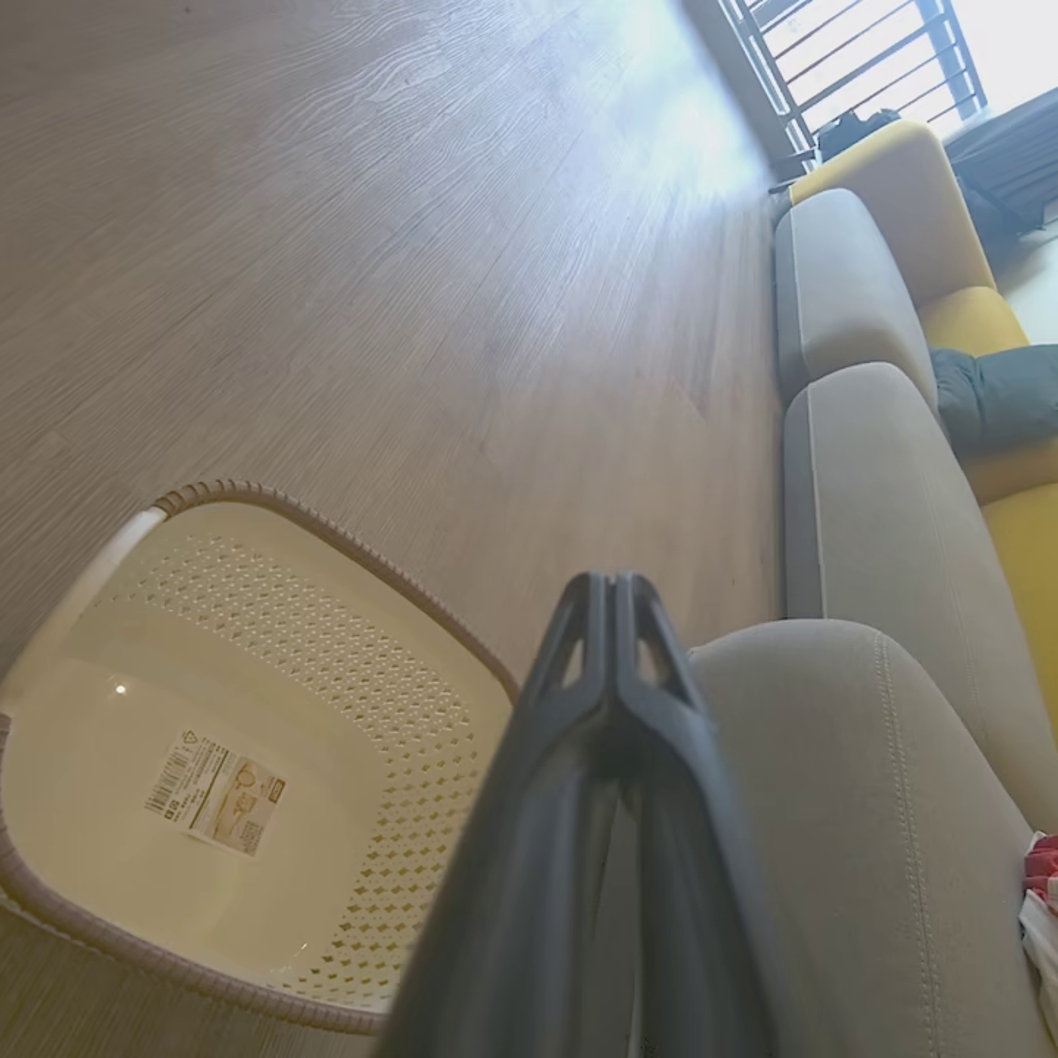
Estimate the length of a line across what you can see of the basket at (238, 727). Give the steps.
True span ~ 23.0 cm
Edges: (138, 966), (325, 521)
Span in pixels = sqrt((325 - 138)**2 + (966 - 521)**2) = 483 px
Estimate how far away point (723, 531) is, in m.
1.327
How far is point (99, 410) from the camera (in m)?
0.496
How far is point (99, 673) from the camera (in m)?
0.425
